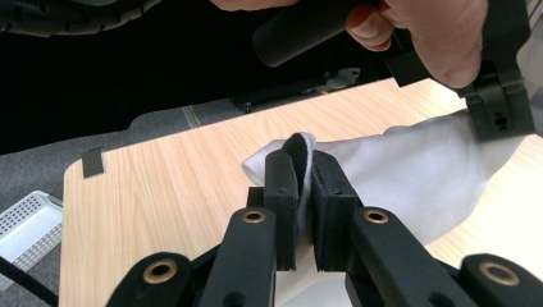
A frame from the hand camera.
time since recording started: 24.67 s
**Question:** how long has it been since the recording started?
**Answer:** it's been 24.67 s since the recording started.

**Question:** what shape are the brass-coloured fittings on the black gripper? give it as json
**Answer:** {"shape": "round rings"}

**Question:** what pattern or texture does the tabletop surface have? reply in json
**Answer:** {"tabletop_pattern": "light wood grain"}

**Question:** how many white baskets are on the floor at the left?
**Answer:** just one

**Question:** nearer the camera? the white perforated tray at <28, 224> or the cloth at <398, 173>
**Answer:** cloth

